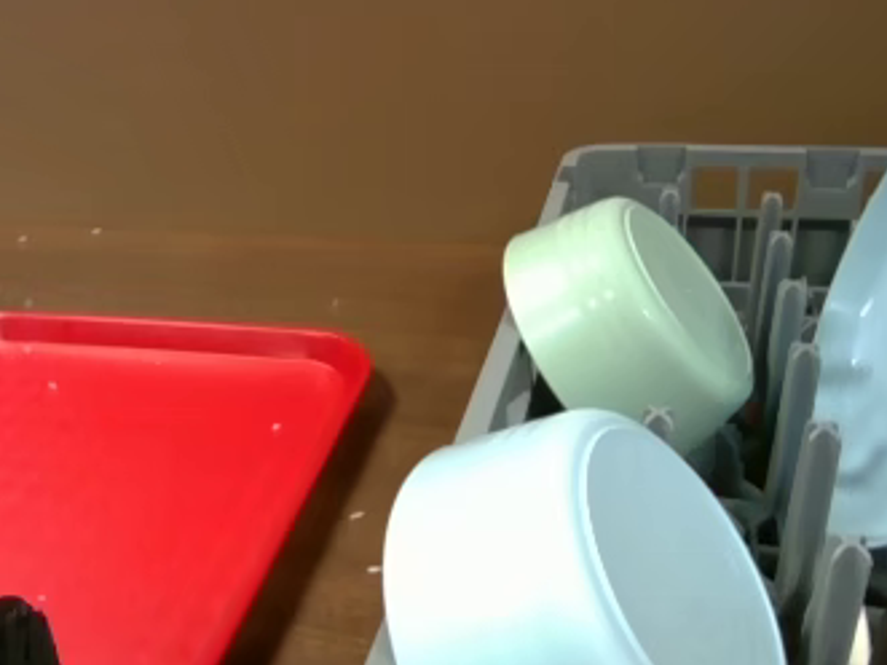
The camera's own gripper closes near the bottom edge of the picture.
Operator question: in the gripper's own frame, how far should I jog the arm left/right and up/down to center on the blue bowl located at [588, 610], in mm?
29 millimeters to the right and 70 millimeters down

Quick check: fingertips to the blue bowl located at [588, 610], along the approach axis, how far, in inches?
around 3.2 inches

